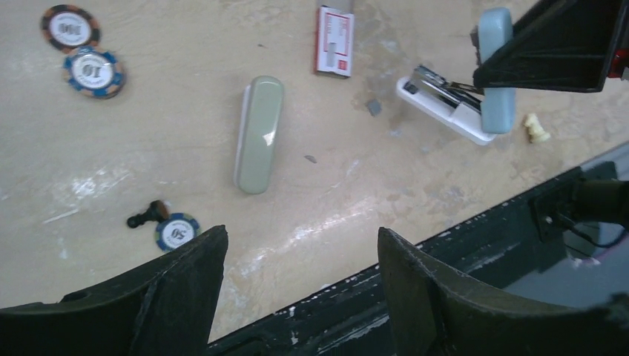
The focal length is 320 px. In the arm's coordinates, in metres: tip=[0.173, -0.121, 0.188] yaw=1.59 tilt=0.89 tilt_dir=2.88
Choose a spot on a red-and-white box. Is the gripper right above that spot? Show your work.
Red-and-white box: at (334, 25)
Spot straight below the gripper: (250, 204)
Gap right in the picture ≈ 0.084 m
Gap up in the picture ≈ 0.187 m
Picture right, in the arm's axes = (cos(yaw), sin(yaw)) = (cos(1.59), sin(1.59)) = (-0.019, 1.000)
Picture up, in the arm's axes = (-sin(yaw), cos(yaw)) = (-1.000, -0.019)
Move = gap right × picture right + gap up × picture up = 0.084 × (-0.019, 1.000) + 0.187 × (-1.000, -0.019) = (-0.189, 0.080) m
New position = tip + move = (0.173, -0.121) + (-0.189, 0.080) = (-0.016, -0.041) m
Length of the move = √((-0.189)² + 0.080²) = 0.205 m
Lined up (within 0.02 m)? 0.205 ≥ 0.02, so no
